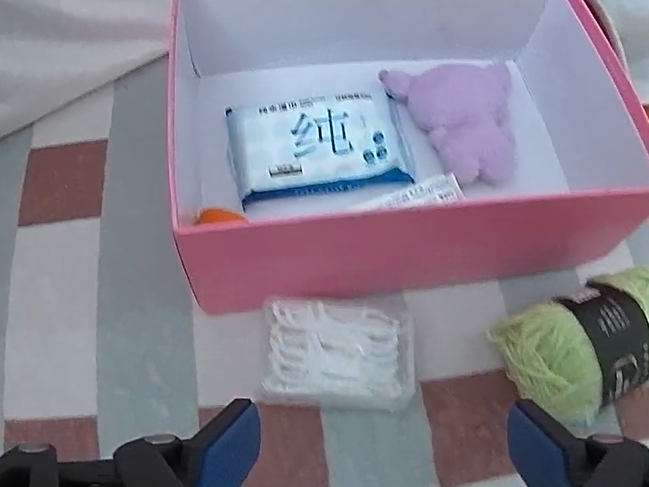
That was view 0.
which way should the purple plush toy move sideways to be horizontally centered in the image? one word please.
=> left
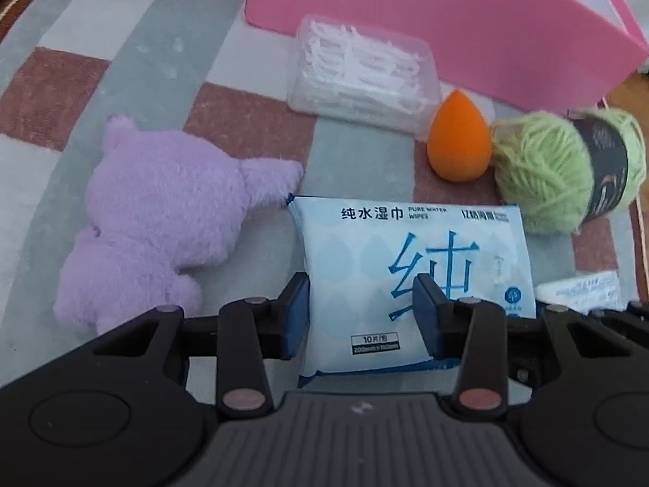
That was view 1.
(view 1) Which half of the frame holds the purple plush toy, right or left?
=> left
